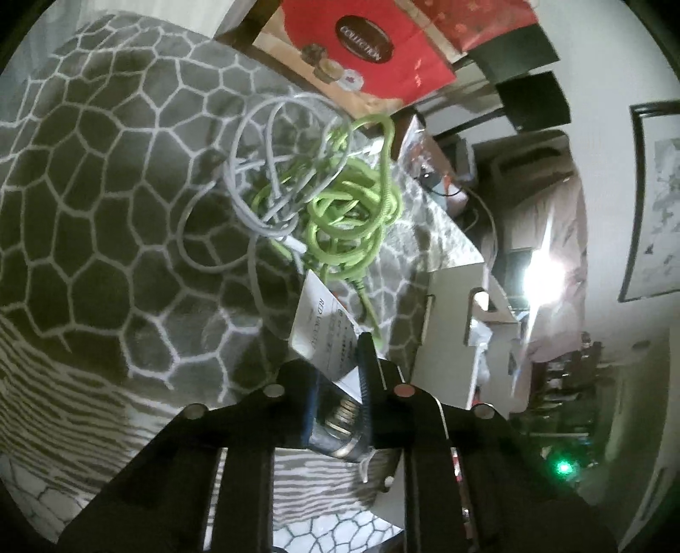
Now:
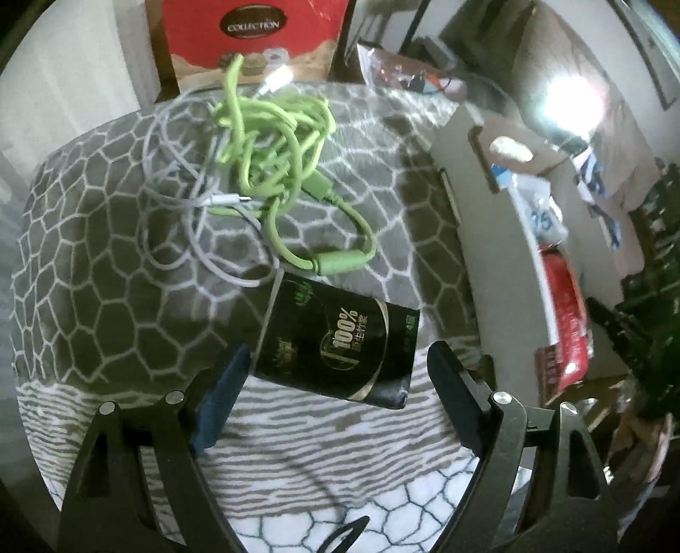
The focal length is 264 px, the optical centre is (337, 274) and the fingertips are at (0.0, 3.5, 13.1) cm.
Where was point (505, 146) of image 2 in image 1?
[480, 296]
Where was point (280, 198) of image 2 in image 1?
[331, 267]
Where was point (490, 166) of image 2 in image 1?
[471, 318]
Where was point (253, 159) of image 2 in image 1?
[324, 215]
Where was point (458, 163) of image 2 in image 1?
[450, 305]
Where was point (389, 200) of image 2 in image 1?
[390, 304]
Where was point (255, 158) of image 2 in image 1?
[326, 214]
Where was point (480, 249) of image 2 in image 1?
[430, 371]
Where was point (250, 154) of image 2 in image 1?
[324, 208]
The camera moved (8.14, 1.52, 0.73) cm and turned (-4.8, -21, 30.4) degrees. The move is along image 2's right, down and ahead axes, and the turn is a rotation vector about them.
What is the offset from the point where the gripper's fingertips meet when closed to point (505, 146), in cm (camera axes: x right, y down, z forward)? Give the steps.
In image 1: (480, 296)
Lens distortion: too large to triangulate
Depth ≈ 19.1 cm
Right of the camera ≈ 16.0 cm
Down from the camera ≈ -12.3 cm
From the fingertips = (right, down, depth) - fingertips = (16.0, -12.3, 19.1) - (0.0, 3.5, 13.1) = (16.0, -15.8, 6.0) cm
Is that point where the fingertips would close? no
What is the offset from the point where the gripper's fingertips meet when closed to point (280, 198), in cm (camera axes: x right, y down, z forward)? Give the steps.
In image 1: (331, 267)
Lens distortion: small
Corrected for the turn = (331, 267) rotated by (4.8, 21, -30.4) degrees = (418, 222)
Parallax in x = 418 - 280 = 138 px
Pixels from centre = 418 - 337 = 81 px
Depth = (focal length × move right - pixels from centre × move ahead) / parallax = (264 × 8.14 - 81 × 0.73) / 138 = (2148.96 - 59.13) / 138 = 2089.83 / 138 = 15.1 cm
Right of the camera ≈ -3.4 cm
Down from the camera ≈ -4.6 cm
From the fingertips = (right, down, depth) - fingertips = (-3.4, -4.6, 15.1) - (0.0, 3.5, 13.1) = (-3.4, -8.1, 2.0) cm
Is that point where the fingertips would close? no
